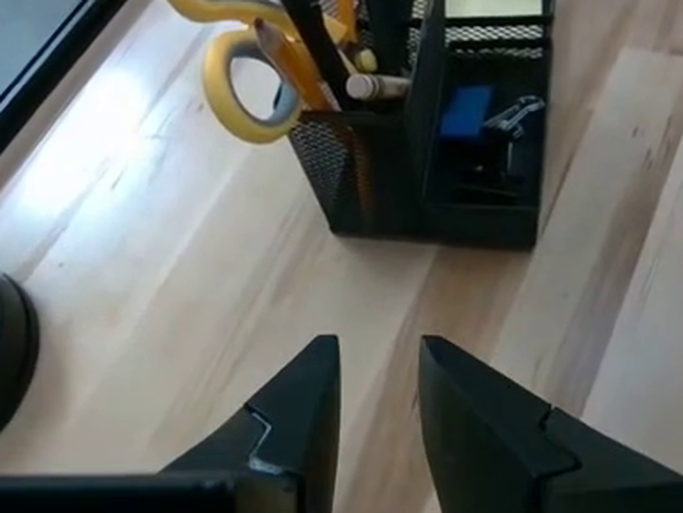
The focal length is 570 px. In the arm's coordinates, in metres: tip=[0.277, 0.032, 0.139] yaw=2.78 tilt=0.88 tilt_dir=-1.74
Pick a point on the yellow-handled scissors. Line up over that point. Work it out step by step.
Yellow-handled scissors: at (220, 6)
Going straight down, the gripper lands at: (448, 484)
Error right in the picture ≈ -0.048 m
Error up in the picture ≈ 0.122 m
Picture right, in the arm's axes = (cos(yaw), sin(yaw)) = (cos(2.78), sin(2.78)) = (-0.935, 0.354)
Picture up, in the arm's axes = (-sin(yaw), cos(yaw)) = (-0.354, -0.935)
Move = error right · picture right + error up · picture up = -0.048 · (-0.935, 0.354) + 0.122 · (-0.354, -0.935) = (0.002, -0.131) m
Target = tip + move = (0.277, 0.032) + (0.002, -0.131) = (0.279, -0.099) m
Length of the move = √(0.002² + (-0.131)²) = 0.131 m
Lined up already (within 0.02 m)? 0.131 ≥ 0.02, so no
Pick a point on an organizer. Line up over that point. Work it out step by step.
Organizer: at (389, 173)
Going straight down, the gripper lands at: (448, 484)
Error right in the picture ≈ -0.010 m
Error up in the picture ≈ 0.119 m
Picture right, in the arm's axes = (cos(yaw), sin(yaw)) = (cos(2.78), sin(2.78)) = (-0.935, 0.354)
Picture up, in the arm's axes = (-sin(yaw), cos(yaw)) = (-0.354, -0.935)
Move = error right · picture right + error up · picture up = -0.010 · (-0.935, 0.354) + 0.119 · (-0.354, -0.935) = (-0.033, -0.115) m
Target = tip + move = (0.277, 0.032) + (-0.033, -0.115) = (0.244, -0.083) m
Length of the move = √((-0.033)² + (-0.115)²) = 0.120 m
Lined up already (within 0.02 m)? 0.120 ≥ 0.02, so no
